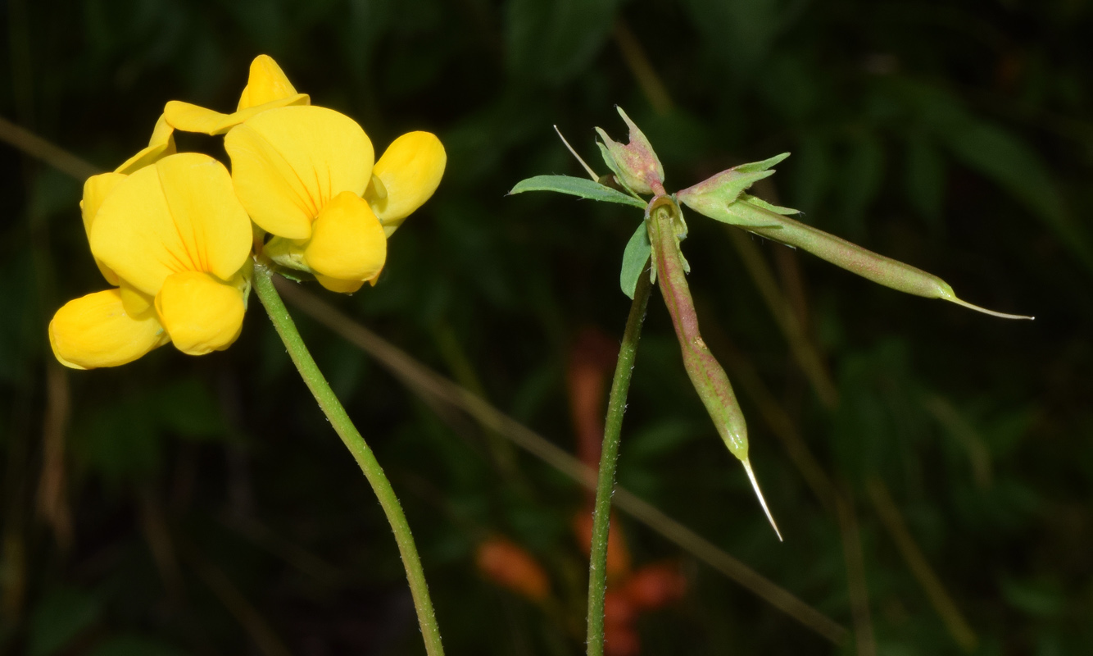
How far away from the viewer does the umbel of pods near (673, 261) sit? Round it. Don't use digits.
nine centimetres
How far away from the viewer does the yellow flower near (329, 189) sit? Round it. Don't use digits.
eleven centimetres
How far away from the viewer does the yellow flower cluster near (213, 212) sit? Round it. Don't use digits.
ten centimetres
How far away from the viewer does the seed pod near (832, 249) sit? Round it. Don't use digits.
nine centimetres
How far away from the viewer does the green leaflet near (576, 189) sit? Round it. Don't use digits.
ten centimetres
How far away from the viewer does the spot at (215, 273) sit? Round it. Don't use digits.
ten centimetres
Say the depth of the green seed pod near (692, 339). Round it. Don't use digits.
nine centimetres
